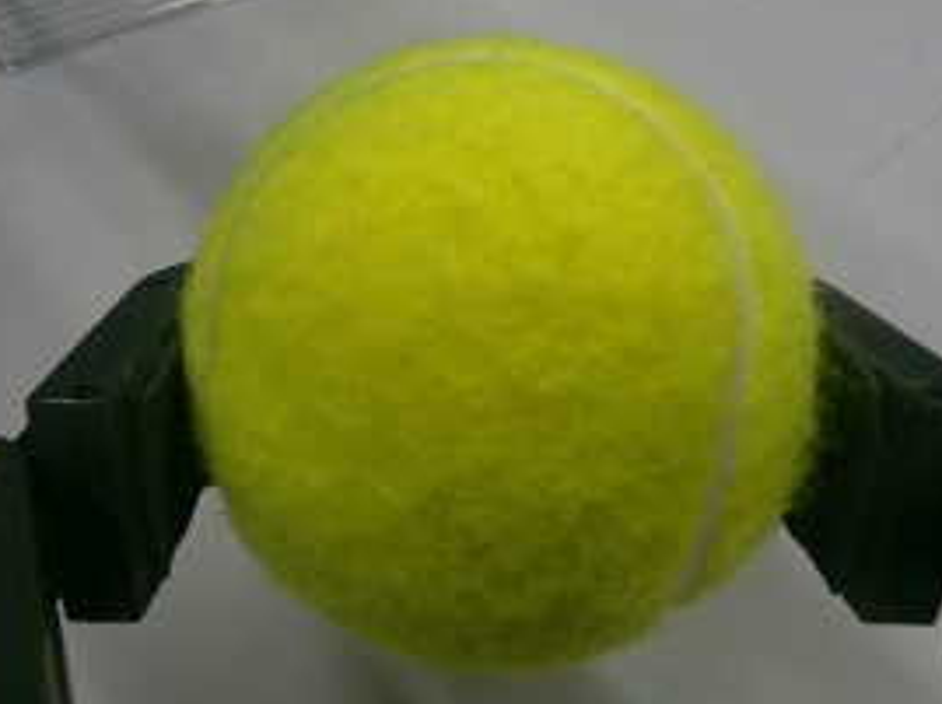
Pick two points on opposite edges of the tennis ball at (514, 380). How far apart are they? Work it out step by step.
Real size ≈ 4.8 cm
Opposite edges: (379, 64), (624, 638)
Apparent size = √((624 - 379)² + (638 - 64)²) = 624 px
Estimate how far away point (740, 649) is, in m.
0.12
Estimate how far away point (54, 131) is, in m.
0.22
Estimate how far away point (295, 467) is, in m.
0.05
